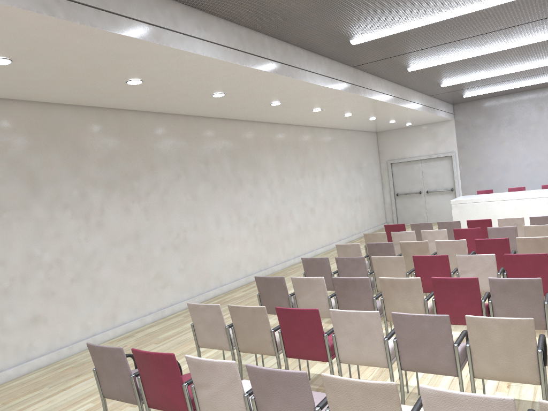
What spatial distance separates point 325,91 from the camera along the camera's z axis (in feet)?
26.7

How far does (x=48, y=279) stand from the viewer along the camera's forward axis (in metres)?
6.41

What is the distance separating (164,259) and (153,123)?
7.75ft

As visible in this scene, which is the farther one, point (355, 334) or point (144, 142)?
point (144, 142)

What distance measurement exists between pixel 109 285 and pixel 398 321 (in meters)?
4.92

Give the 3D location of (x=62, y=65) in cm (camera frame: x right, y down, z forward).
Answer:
(-220, -147, 495)

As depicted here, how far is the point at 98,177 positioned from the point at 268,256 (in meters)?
4.79

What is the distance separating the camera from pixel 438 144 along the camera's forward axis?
53.8 feet

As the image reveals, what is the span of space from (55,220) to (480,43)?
7365mm

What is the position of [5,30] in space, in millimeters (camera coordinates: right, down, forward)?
(-2180, -1420, 3848)

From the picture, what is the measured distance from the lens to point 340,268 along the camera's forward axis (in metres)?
6.74

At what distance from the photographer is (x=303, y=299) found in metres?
5.69

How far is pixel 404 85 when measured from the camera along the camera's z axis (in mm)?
11302

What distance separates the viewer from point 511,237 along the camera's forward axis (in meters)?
7.75

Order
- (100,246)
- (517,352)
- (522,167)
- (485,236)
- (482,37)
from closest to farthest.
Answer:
1. (517,352)
2. (100,246)
3. (482,37)
4. (485,236)
5. (522,167)

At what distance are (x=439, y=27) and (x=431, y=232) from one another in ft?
11.3

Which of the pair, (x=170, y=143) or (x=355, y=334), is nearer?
(x=355, y=334)

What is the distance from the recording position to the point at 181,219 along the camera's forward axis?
28.3 feet

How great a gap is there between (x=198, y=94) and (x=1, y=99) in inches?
103

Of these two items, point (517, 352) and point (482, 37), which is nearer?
point (517, 352)

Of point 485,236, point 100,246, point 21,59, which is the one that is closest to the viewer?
point 21,59

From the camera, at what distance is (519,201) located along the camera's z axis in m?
11.9

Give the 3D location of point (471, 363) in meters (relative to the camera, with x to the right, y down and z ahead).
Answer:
(1.48, 1.18, 3.56)
